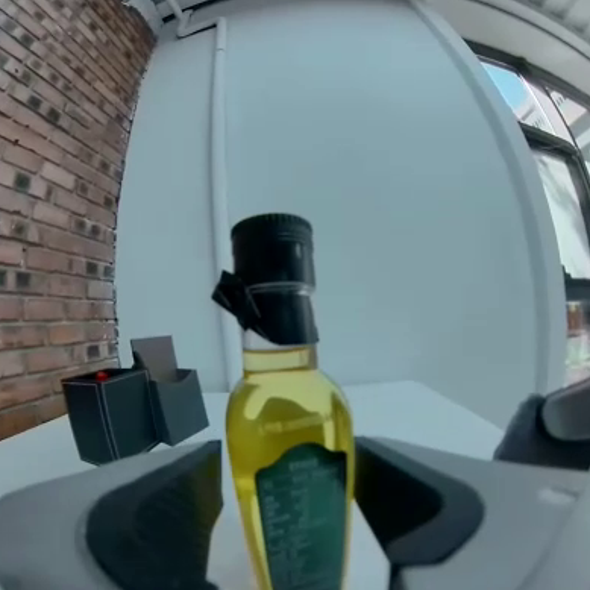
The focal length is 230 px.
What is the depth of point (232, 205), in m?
0.563
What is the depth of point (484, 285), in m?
0.458
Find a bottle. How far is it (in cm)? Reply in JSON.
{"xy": [287, 422], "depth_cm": 7.3}
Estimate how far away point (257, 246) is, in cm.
7.7
